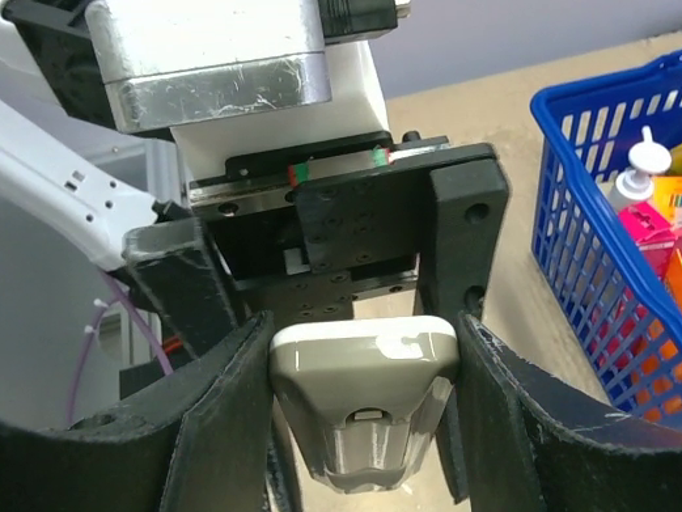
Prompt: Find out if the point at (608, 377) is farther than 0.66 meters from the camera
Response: Nope.

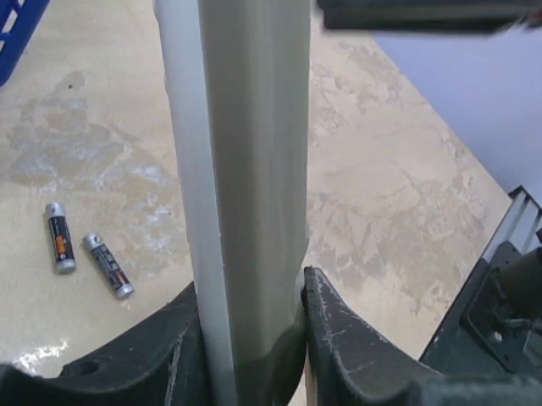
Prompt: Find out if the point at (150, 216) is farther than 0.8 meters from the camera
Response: Nope.

